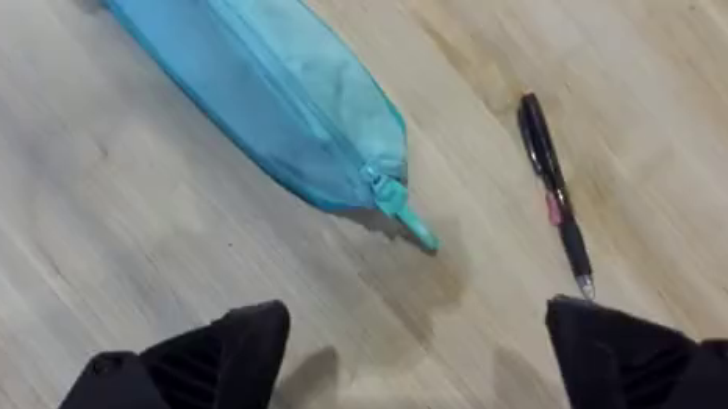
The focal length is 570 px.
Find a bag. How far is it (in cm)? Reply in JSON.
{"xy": [256, 60], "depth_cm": 27.8}
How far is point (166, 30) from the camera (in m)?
0.311
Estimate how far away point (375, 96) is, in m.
0.327
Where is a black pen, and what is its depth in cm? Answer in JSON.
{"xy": [535, 127], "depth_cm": 37.8}
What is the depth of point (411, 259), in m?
0.364
